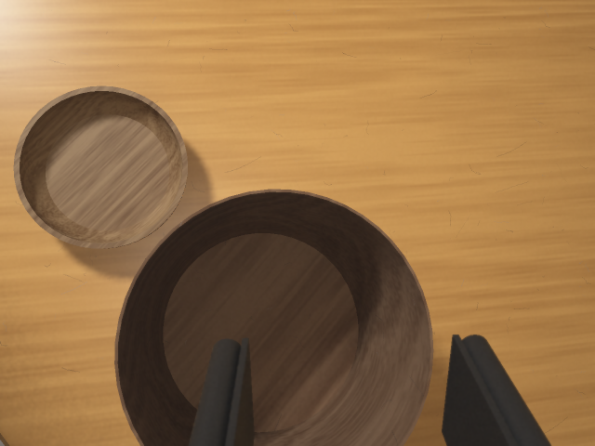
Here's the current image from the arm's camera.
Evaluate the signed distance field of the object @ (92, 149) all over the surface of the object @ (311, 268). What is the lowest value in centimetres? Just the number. 2.0
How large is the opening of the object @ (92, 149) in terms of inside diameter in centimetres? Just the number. 7.8
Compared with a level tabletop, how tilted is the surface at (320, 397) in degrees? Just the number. 0
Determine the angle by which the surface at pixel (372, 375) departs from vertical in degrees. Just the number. 6
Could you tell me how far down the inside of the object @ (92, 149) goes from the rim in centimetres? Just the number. 1.3
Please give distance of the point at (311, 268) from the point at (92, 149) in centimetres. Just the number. 13.2
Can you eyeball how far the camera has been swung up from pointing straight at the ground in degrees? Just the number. 11
